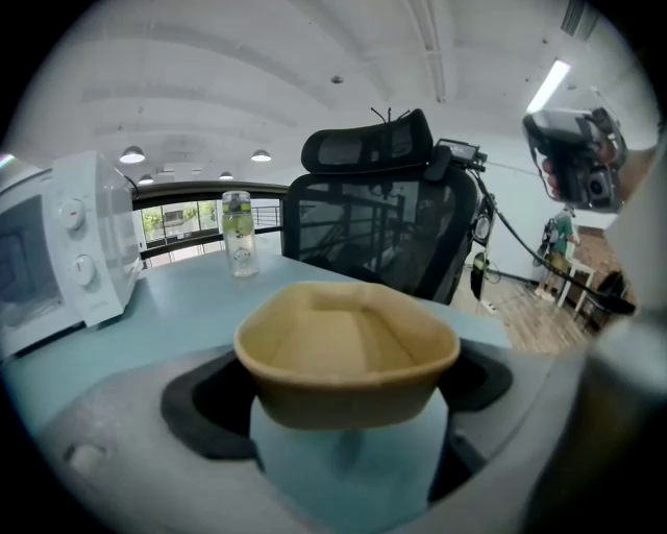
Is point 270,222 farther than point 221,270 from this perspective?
Yes

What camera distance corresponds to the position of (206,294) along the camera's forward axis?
235mm

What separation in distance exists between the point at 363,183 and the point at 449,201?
0.698 ft

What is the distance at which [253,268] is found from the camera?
0.32 m

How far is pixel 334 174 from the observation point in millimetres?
421

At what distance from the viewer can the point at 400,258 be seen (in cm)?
34.6

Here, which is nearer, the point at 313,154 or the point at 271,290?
the point at 271,290

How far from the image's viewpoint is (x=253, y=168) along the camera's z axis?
5.38 metres

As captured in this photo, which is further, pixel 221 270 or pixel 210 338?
pixel 221 270

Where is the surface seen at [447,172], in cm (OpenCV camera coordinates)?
(21.8, -18.9, 26.3)

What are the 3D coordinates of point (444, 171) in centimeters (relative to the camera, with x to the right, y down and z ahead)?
(20.9, -18.9, 26.2)

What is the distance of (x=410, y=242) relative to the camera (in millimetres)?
331

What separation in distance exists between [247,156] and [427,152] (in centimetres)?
730.7

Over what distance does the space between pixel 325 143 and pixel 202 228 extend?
840.0 centimetres

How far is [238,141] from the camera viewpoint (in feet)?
12.69

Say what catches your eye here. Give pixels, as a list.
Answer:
- container (349, 350)

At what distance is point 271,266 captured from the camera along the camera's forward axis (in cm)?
39.5

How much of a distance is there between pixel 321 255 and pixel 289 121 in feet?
17.79
